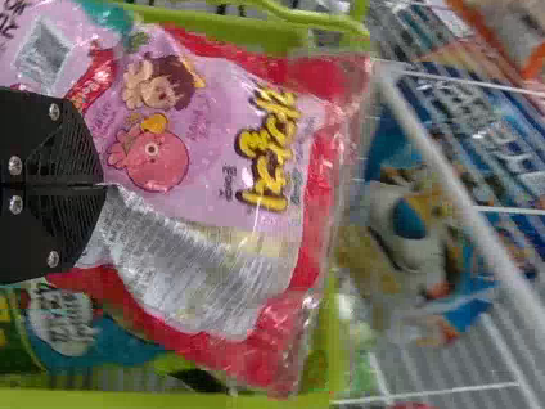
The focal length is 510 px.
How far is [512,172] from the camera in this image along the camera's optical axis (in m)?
0.470

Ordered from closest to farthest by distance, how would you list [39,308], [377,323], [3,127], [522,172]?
[3,127]
[39,308]
[522,172]
[377,323]

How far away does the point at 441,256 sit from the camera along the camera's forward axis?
1.650 ft

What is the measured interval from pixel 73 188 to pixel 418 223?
43.3 cm

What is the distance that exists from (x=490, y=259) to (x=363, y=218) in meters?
0.311

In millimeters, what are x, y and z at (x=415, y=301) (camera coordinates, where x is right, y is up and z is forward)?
(147, -99, 523)

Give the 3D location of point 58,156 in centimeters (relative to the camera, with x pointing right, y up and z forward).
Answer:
(-6.0, 1.4, 14.2)

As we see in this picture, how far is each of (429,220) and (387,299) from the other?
0.098 meters

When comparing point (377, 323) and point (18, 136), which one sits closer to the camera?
point (18, 136)

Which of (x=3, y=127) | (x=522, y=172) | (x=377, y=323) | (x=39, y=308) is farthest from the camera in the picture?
(x=377, y=323)

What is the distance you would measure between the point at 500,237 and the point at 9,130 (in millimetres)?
438

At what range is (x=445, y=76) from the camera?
21.09 inches

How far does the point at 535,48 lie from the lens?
18.45 inches

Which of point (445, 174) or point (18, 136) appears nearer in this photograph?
point (18, 136)

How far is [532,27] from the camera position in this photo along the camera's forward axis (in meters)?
0.468

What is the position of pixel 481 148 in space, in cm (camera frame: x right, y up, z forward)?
(20.5, 5.5, 49.3)

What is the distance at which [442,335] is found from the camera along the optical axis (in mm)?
555

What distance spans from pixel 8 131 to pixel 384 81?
0.323 metres

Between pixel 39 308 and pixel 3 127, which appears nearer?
pixel 3 127

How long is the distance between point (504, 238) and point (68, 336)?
37.1cm

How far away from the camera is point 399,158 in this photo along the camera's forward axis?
1.855 feet

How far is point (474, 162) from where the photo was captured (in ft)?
1.624

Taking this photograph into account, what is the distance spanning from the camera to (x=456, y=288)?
1.623 ft
